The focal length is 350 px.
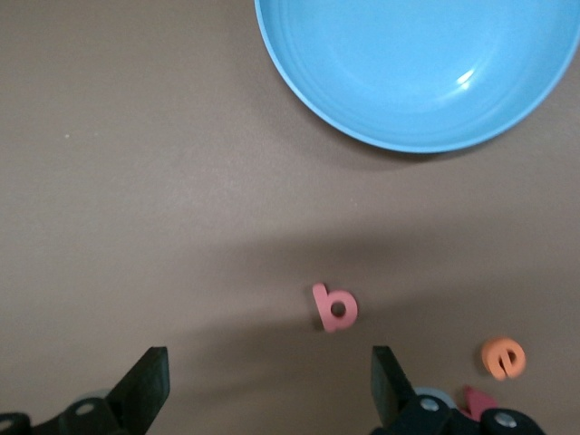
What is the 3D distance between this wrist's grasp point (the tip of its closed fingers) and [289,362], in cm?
8.0

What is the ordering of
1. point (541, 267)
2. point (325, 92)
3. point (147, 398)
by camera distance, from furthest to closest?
1. point (541, 267)
2. point (325, 92)
3. point (147, 398)

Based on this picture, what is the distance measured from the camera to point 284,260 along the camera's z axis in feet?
0.77

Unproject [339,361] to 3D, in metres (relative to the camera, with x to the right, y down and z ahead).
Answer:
(0.031, 0.095, 0.237)

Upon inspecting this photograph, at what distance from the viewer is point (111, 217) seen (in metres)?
0.23

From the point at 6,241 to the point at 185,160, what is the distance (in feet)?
0.43

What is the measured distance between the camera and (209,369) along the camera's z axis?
9.30 inches

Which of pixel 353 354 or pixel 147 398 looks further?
pixel 353 354

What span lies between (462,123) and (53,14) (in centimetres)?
27.4

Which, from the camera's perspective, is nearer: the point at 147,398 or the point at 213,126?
the point at 147,398

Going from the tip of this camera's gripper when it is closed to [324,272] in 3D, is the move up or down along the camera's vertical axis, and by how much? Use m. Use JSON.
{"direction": "up", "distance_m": 0.028}

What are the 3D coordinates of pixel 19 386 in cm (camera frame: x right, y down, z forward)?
(-18.4, 11.1, 23.5)

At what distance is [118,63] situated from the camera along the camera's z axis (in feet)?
0.75

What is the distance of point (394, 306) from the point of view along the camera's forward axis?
0.775 ft

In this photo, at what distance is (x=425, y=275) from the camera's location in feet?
0.77

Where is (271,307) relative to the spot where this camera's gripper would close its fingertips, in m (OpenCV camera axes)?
(-0.004, -0.004, 0.071)

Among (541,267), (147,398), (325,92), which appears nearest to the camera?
(147,398)

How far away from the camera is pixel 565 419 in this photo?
0.24 metres

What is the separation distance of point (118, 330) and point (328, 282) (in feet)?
0.48

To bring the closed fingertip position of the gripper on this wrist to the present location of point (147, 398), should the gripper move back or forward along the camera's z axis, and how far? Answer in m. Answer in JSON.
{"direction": "back", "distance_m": 0.036}

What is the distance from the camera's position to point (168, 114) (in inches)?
9.09

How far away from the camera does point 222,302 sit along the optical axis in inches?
9.25

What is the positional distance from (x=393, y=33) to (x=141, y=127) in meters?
0.18

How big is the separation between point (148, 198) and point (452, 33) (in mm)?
228

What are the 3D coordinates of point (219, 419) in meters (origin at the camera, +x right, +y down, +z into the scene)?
(-0.050, 0.135, 0.237)

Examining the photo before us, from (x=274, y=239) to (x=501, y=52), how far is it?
19.2 cm

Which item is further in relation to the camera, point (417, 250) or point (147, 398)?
point (417, 250)
